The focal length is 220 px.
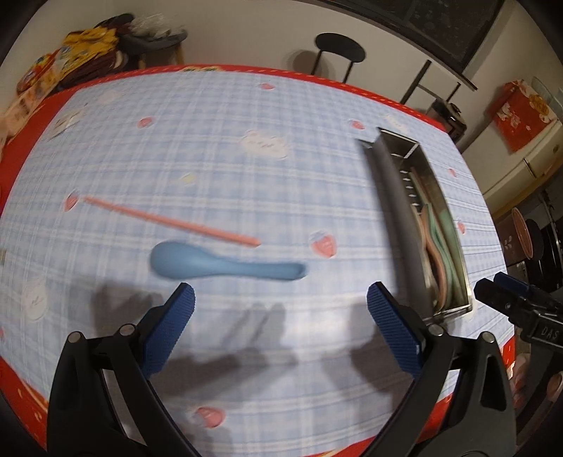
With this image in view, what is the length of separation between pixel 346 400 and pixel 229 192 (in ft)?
0.827

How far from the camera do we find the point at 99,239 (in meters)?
0.173

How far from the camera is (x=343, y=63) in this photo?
3.029 feet

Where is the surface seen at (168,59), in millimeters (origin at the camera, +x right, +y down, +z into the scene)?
(-582, -856, 755)

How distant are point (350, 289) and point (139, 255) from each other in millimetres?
215

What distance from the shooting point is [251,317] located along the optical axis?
179 mm

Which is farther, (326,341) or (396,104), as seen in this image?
(396,104)

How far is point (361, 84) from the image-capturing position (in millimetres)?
1073

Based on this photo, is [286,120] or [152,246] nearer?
[152,246]

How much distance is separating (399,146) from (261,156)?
0.783 feet

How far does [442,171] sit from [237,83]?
45.3cm

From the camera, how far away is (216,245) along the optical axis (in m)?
0.201

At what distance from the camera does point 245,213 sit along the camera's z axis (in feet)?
0.730

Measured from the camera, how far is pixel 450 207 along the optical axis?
1.024ft

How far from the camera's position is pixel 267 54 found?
0.891 m

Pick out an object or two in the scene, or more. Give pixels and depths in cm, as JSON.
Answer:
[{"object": "blue spoon", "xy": [218, 265], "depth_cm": 19.0}]

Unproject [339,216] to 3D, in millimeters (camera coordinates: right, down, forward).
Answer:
(68, -10, 245)

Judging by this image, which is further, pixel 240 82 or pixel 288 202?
pixel 240 82
